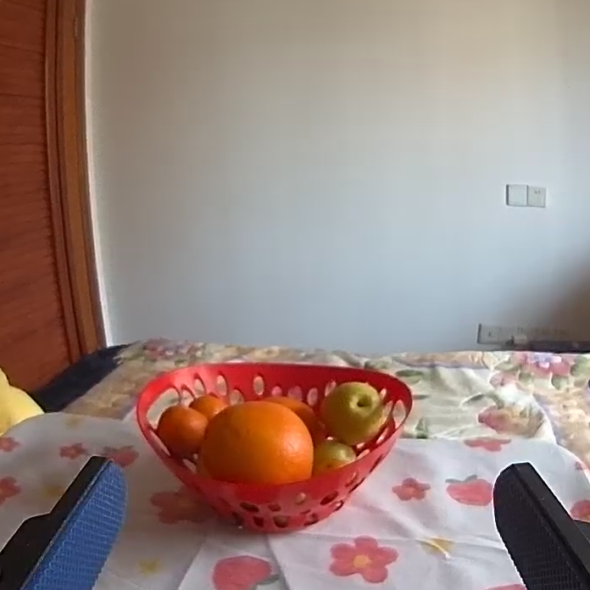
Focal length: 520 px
### If the green apple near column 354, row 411 were slid straight toward the big orange near column 255, row 442, would it move left or right across the image?
left

### If the camera image were flipped horizontally, on which side of the green apple would the big orange near column 255, row 442 appear, left or right?
right

